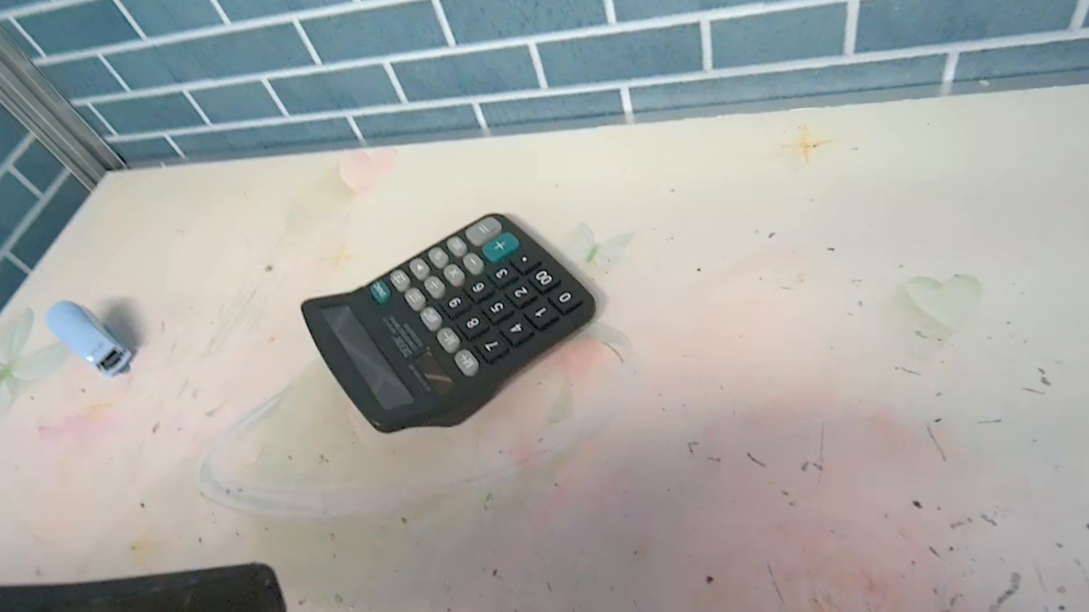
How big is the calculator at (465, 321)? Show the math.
Real span ≈ 14.7 cm
Endpoints: (339, 382), (569, 273)
Apparent span = √((569 - 339)² + (382 - 273)²) = 255 px
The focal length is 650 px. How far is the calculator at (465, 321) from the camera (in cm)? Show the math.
Distance = focal length · real span / apparent span = 650 · 14.7 / 255 = 37.5 cm
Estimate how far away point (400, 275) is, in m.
0.418
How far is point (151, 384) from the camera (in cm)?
46.3
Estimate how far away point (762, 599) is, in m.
0.284
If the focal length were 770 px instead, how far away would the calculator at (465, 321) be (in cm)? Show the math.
Distance = focal length · real span / apparent span = 770 · 14.7 / 255 = 44.4 cm
